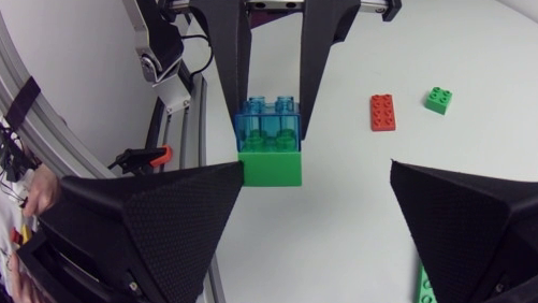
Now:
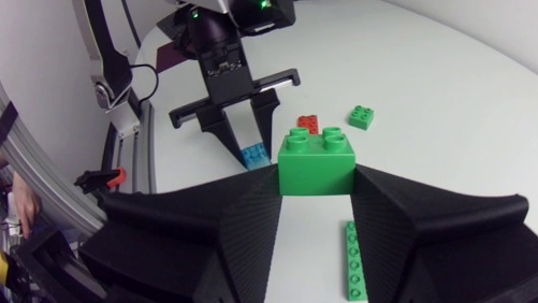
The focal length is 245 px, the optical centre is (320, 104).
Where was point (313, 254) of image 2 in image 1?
[383, 252]
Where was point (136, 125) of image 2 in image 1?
[187, 99]
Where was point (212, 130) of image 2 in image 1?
moved
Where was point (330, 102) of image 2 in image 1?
[404, 83]
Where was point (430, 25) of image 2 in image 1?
[497, 7]
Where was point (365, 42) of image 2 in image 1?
[435, 20]
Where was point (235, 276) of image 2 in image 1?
on the gripper
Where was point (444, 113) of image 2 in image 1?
[519, 103]
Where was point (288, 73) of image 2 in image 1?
moved
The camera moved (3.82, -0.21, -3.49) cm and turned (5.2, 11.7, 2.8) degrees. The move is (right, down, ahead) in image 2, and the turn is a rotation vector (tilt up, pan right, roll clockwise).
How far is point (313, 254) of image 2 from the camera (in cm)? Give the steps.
In image 1: (383, 252)
Lens distortion: too large to triangulate
Estimated depth ≈ 24.1 cm
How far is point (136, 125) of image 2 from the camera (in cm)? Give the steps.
In image 1: (187, 99)
Lens distortion: too large to triangulate
Estimated depth ≈ 37.5 cm
